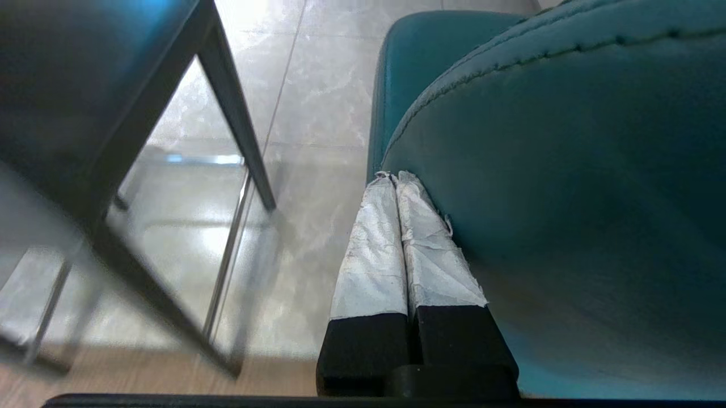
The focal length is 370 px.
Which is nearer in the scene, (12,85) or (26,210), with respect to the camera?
(26,210)

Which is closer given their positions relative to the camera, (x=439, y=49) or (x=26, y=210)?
(x=26, y=210)

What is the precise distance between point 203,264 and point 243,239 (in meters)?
0.110

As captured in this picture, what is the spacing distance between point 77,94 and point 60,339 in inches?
26.87

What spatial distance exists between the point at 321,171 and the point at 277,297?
1.294 ft

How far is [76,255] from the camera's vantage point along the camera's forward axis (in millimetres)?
323

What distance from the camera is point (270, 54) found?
139.2 centimetres

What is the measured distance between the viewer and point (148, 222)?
0.960m

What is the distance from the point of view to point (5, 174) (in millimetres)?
245

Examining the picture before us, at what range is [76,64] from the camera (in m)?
0.404

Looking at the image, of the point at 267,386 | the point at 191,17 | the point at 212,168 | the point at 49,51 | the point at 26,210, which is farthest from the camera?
the point at 212,168

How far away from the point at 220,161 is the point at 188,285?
0.385 metres

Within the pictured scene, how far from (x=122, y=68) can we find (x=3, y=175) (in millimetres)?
213

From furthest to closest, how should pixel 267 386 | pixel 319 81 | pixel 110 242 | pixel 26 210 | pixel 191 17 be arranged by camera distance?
pixel 319 81
pixel 267 386
pixel 191 17
pixel 110 242
pixel 26 210

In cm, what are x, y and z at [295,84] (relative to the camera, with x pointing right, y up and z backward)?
(-24.1, 44.1, -130.3)

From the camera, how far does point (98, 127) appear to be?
0.354 metres

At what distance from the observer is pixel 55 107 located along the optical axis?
0.362 m

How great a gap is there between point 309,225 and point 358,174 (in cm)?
21.8

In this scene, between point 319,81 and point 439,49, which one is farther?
point 319,81

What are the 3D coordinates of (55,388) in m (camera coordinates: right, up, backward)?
(-0.626, -0.367, -0.740)

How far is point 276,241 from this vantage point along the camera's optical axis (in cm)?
95.1

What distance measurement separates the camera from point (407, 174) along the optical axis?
140 mm

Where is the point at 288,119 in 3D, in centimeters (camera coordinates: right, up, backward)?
(-24.4, 29.2, -120.4)
